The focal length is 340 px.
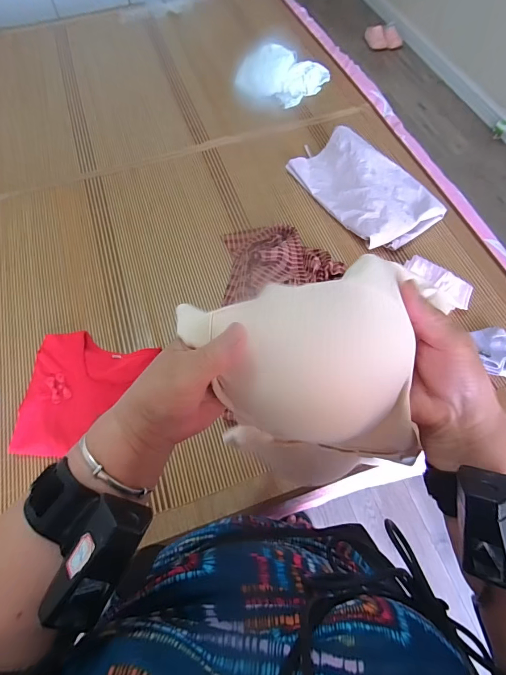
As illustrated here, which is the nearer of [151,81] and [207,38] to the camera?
[151,81]

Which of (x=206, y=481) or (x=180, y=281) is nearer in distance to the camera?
(x=206, y=481)

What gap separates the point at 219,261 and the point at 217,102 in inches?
24.48

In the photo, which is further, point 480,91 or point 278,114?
point 480,91

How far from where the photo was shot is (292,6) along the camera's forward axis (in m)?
1.25

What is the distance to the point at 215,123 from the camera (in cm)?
99.5

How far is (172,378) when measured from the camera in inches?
8.36

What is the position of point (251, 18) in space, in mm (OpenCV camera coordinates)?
(-6, -1157, 1241)

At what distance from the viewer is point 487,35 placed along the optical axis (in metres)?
1.68

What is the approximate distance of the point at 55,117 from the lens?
103.2cm

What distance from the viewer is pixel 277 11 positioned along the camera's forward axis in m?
1.24

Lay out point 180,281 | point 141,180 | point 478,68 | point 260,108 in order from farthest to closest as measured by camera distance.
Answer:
1. point 478,68
2. point 260,108
3. point 141,180
4. point 180,281

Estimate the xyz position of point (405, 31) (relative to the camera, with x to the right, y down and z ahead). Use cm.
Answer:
(90.5, -181.4, 203.1)

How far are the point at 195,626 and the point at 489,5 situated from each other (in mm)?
2544

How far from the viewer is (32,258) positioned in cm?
80.4

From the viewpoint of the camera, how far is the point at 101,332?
2.360ft

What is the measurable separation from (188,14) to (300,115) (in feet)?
2.40

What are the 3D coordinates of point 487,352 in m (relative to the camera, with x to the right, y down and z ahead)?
(0.452, 0.028, 0.658)

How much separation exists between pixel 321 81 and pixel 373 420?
1.15 m

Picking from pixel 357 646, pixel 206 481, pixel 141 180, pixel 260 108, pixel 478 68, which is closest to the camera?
pixel 357 646

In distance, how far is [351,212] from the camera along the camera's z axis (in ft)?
2.61

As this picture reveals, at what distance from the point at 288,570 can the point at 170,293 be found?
0.62 metres

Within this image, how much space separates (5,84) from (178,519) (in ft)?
4.66
